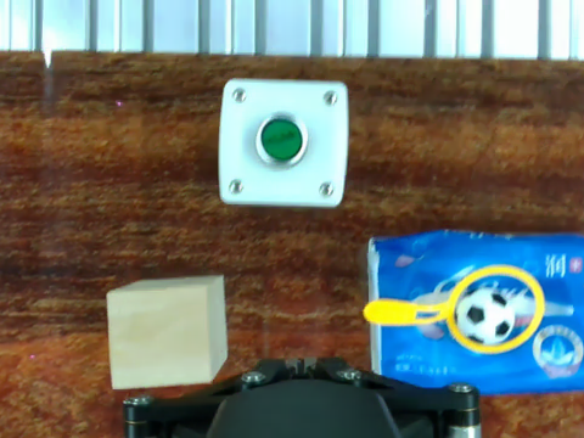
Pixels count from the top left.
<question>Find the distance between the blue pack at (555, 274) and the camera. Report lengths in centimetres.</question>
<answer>31</answer>
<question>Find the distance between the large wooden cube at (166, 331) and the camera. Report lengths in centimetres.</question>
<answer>31</answer>
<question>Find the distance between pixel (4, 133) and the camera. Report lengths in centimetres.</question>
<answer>40</answer>
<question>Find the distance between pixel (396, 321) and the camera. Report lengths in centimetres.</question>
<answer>31</answer>
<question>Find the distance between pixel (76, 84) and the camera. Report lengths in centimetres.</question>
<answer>39</answer>
